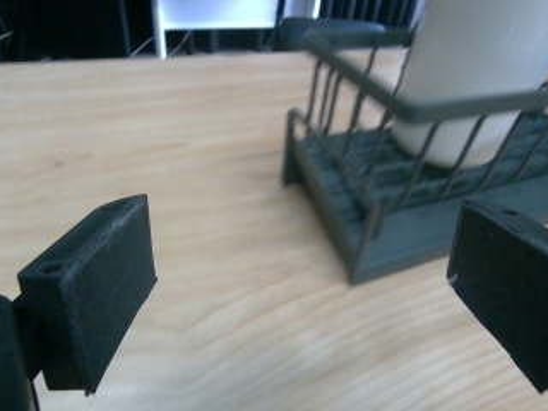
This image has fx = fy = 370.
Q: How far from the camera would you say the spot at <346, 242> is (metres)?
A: 0.20 m
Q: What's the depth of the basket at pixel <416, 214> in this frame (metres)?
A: 0.22 m
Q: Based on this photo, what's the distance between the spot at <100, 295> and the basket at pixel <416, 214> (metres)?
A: 0.19 m
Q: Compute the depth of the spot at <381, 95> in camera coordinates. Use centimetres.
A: 15 cm
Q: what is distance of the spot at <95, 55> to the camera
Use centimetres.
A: 156 cm
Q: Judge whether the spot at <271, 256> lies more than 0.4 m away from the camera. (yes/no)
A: no
